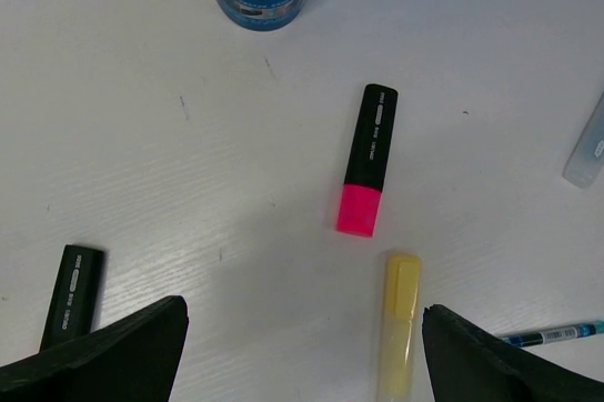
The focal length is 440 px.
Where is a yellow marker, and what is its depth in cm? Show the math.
Location: (402, 265)
Opposite edges: (382, 335), (411, 337)
Span in pixels = sqrt((411 - 382)^2 + (337 - 335)^2) = 29 px
Physical span: about 2.0 cm
Distance from the camera = focal length * physical span / span in pixels = 440 * 2.0 / 29 = 30.3 cm
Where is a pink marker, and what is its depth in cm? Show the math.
Location: (362, 180)
Opposite edges: (353, 234), (383, 86)
Span in pixels = sqrt((383 - 353)^2 + (234 - 86)^2) = 151 px
Physical span: about 10.4 cm
Distance from the camera = focal length * physical span / span in pixels = 440 * 10.4 / 151 = 30.3 cm
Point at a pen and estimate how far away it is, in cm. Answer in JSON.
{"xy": [600, 327], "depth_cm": 33.8}
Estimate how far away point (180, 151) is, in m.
0.29
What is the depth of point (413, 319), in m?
0.31
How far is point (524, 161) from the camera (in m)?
0.33
